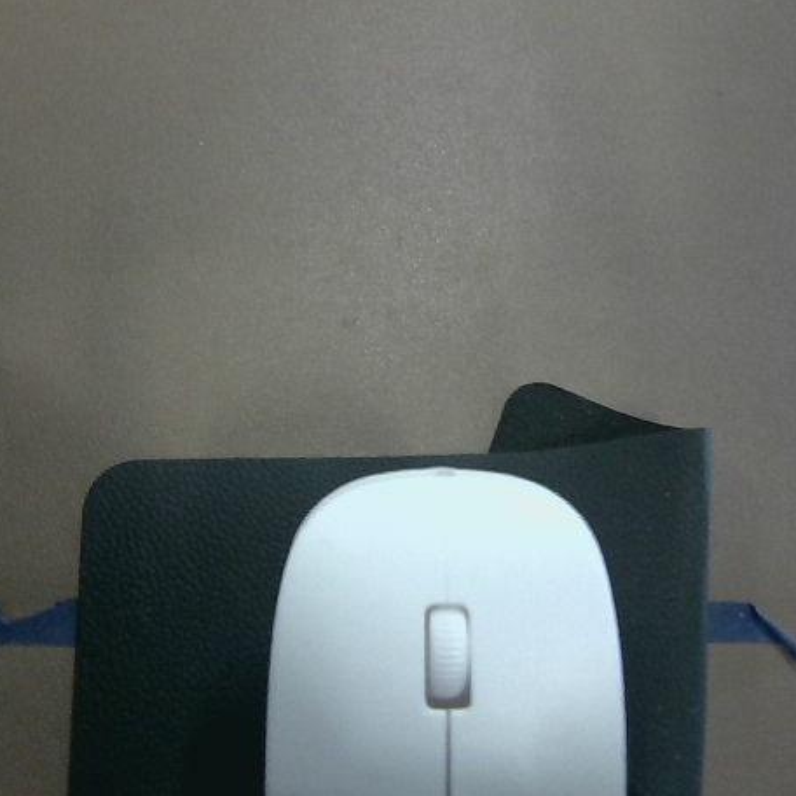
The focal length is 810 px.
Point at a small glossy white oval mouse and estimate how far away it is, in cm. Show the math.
Location: (446, 669)
Edges: (274, 635), (617, 635)
Span in pixels = 617 − 274 = 343 px
True span ≈ 5.4 cm
Depth = focal length × true span ÷ span in pixels = 810 × 5.4 ÷ 343 = 12.8 cm
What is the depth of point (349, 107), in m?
0.233
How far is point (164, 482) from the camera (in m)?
0.188
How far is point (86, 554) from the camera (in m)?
0.179
